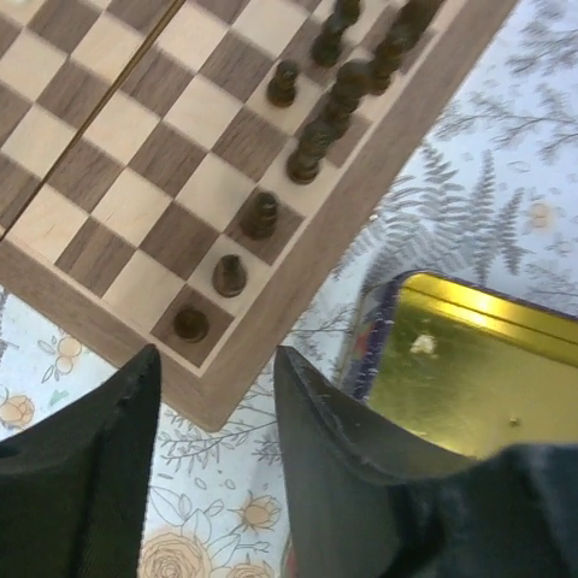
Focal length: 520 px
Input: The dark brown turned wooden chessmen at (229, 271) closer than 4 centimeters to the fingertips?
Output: Nope.
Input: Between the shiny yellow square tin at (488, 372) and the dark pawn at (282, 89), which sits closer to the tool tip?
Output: The dark pawn.
